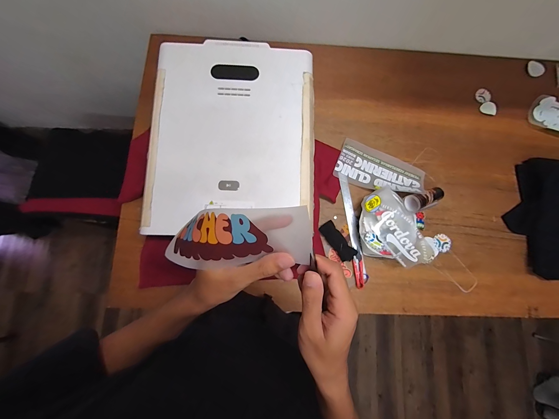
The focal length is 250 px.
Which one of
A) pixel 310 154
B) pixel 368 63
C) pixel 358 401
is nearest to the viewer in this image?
pixel 310 154

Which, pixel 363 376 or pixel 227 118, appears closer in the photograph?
pixel 227 118

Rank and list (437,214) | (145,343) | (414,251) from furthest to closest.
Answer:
(437,214), (414,251), (145,343)

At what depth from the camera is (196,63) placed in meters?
0.633

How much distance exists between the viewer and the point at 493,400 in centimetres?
143.4

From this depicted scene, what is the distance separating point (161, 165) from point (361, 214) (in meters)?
0.556

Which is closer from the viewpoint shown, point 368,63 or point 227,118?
point 227,118

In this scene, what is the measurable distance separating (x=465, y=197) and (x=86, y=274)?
193.1 centimetres

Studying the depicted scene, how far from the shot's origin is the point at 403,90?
2.858 ft

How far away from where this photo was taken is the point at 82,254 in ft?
4.773

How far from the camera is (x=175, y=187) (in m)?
0.584

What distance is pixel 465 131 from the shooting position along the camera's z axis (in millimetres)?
849

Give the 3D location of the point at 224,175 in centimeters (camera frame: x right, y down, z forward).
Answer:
(-13.1, -8.1, 59.1)

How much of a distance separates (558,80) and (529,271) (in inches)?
28.20

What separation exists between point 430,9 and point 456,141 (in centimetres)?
46.1

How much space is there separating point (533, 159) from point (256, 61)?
935mm

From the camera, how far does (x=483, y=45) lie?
2.963 ft

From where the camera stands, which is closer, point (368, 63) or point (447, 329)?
point (368, 63)

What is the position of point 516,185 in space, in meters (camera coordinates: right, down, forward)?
(0.768, -0.079, 0.798)

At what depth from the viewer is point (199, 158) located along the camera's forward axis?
59.9 cm

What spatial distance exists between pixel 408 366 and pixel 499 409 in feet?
1.915

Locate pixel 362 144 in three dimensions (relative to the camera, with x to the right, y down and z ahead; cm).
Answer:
(26.7, -21.0, 79.7)

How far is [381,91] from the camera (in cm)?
86.8
